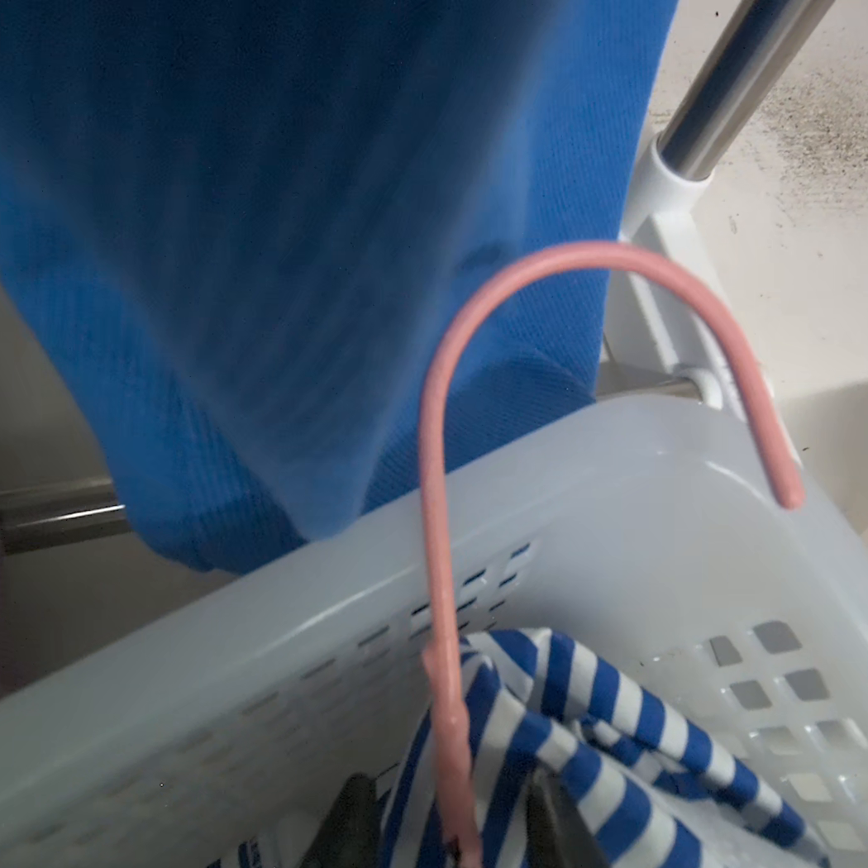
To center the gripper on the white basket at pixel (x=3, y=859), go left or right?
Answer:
Left
